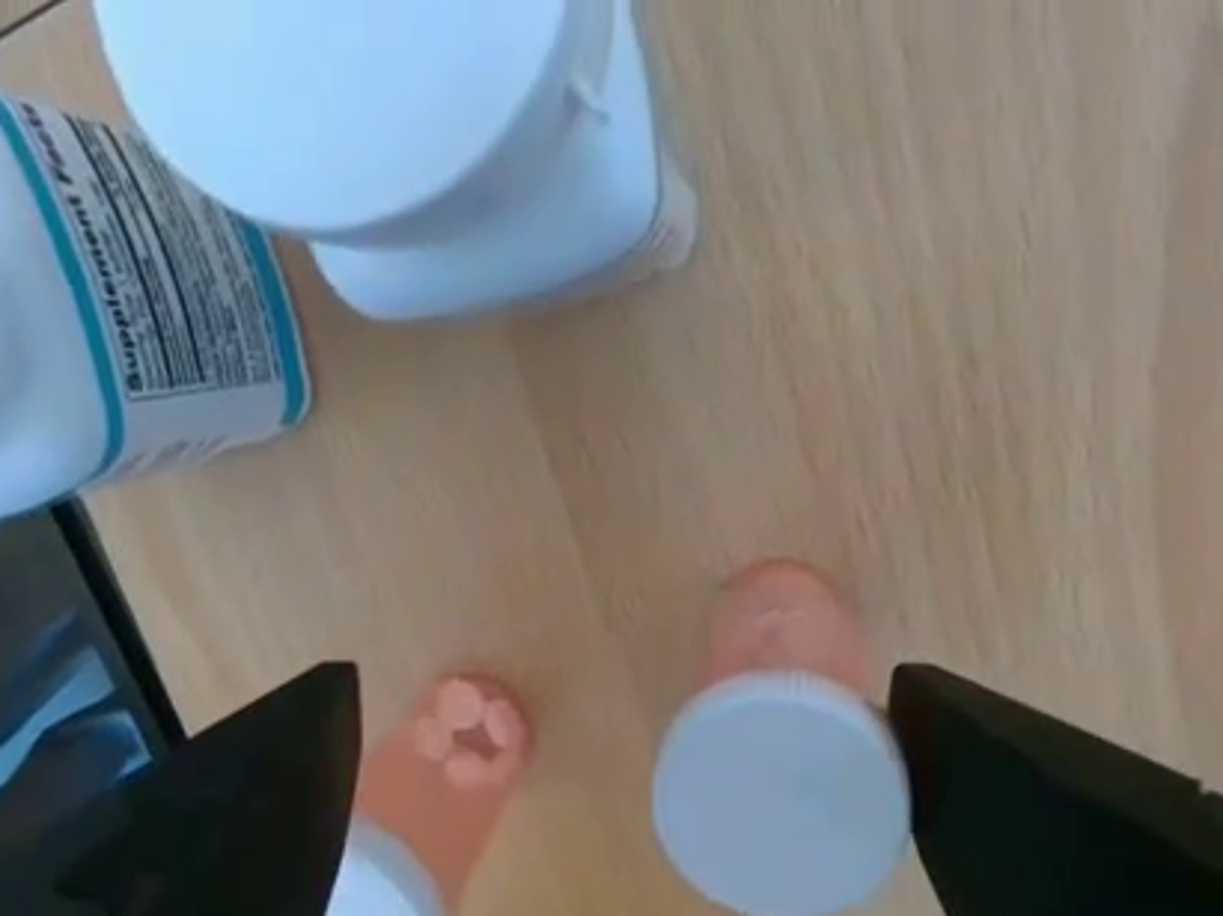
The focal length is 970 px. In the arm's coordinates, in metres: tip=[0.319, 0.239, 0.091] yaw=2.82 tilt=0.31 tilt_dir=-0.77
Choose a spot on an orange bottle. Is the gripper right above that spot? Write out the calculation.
Orange bottle: pixel (781, 786)
Where the gripper would land: (702, 571)
Error right in the picture ≈ 0.015 m
Error up in the picture ≈ -0.005 m
Picture right, in the arm's axes = (cos(yaw), sin(yaw)) = (cos(2.82), sin(2.82)) = (-0.949, 0.316)
Picture up, in the arm's axes = (-sin(yaw), cos(yaw)) = (-0.316, -0.949)
Move = error right * picture right + error up * picture up = 0.015 * (-0.949, 0.316) + (-0.005) * (-0.316, -0.949) = (-0.013, 0.009) m
Goal = tip + move = (0.319, 0.239) + (-0.013, 0.009) = (0.306, 0.248) m
Length of the move = sqrt((-0.013)^2 + 0.009^2) = 0.016 m
Lined up (within 0.02 m)? 0.016 < 0.02, so yes
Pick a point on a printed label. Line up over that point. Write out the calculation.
Printed label: pixel (174, 272)
Where the gripper would land: (702, 571)
Error right in the picture ≈ -0.070 m
Error up in the picture ≈ 0.047 m
Picture right, in the arm's axes = (cos(yaw), sin(yaw)) = (cos(2.82), sin(2.82)) = (-0.949, 0.316)
Picture up, in the arm's axes = (-sin(yaw), cos(yaw)) = (-0.316, -0.949)
Move = error right * picture right + error up * picture up = -0.070 * (-0.949, 0.316) + 0.047 * (-0.316, -0.949) = (0.052, -0.067) m
Goal = tip + move = (0.319, 0.239) + (0.052, -0.067) = (0.371, 0.172) m
Length of the move = sqrt(0.052^2 + (-0.067)^2) = 0.085 m
Lined up before the move (within 0.02 m)? 0.085 >= 0.02, so no
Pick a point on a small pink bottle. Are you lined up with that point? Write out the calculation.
Small pink bottle: pixel (444, 768)
Where the gripper would land: (702, 571)
Error right in the picture ≈ -0.040 m
Error up in the picture ≈ -0.034 m
Picture right, in the arm's axes = (cos(yaw), sin(yaw)) = (cos(2.82), sin(2.82)) = (-0.949, 0.316)
Picture up, in the arm's axes = (-sin(yaw), cos(yaw)) = (-0.316, -0.949)
Move = error right * picture right + error up * picture up = -0.040 * (-0.949, 0.316) + (-0.034) * (-0.316, -0.949) = (0.049, 0.020) m
Goal = tip + move = (0.319, 0.239) + (0.049, 0.020) = (0.368, 0.259) m
Length of the move = sqrt(0.049^2 + 0.020^2) = 0.053 m
Lined up (within 0.02 m)? 0.053 >= 0.02, so no
